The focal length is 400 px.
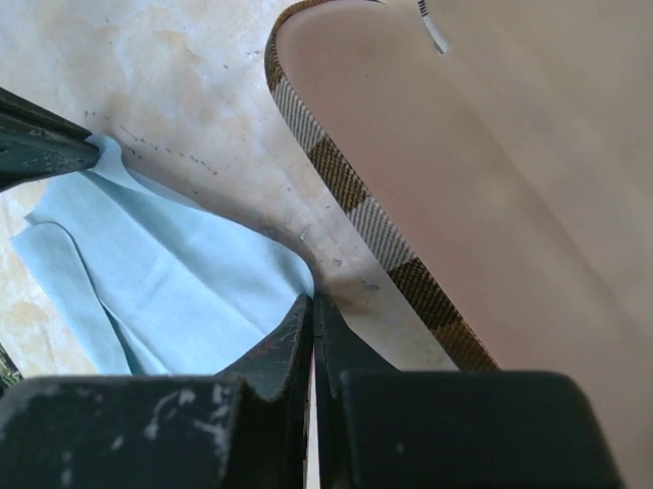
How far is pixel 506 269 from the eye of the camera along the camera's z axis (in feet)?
0.37

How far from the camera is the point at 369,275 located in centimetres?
14.6

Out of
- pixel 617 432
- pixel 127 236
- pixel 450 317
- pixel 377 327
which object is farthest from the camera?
pixel 127 236

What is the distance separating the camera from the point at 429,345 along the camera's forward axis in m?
0.14

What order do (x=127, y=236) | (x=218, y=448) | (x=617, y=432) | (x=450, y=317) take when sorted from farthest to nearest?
(x=127, y=236), (x=617, y=432), (x=450, y=317), (x=218, y=448)

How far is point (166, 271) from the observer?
0.17m

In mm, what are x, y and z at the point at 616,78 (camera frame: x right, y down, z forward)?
(84, -49, 114)

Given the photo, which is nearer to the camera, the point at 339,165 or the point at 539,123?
the point at 339,165

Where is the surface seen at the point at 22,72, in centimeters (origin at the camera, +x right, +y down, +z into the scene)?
(-13.4, -7.8, 17.5)

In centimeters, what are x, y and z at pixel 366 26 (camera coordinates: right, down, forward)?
(1.2, -6.5, 11.7)

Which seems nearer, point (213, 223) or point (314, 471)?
point (314, 471)

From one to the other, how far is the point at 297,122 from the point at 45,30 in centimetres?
15.1

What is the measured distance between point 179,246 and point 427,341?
106mm

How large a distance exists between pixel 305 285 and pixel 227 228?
1.53 inches

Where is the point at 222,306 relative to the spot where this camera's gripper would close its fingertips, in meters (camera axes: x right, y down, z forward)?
(-0.039, 0.004, 0.016)

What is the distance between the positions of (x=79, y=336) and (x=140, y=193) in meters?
0.08

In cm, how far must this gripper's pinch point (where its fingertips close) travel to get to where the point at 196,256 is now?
5.5

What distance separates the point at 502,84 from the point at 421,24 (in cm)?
3.2

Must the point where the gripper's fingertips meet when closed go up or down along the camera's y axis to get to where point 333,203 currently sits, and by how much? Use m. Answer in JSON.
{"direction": "up", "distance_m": 0.036}

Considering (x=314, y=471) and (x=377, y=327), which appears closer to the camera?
(x=314, y=471)

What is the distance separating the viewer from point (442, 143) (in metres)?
0.12

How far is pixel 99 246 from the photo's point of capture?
7.03 inches

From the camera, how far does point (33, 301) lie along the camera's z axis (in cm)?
19.8

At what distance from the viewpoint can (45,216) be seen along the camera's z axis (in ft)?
0.60

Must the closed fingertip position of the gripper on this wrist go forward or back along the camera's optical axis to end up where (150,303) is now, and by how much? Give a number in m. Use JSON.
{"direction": "forward", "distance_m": 0.027}

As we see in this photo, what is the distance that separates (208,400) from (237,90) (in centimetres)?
13.7

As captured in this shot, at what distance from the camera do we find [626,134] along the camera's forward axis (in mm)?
116
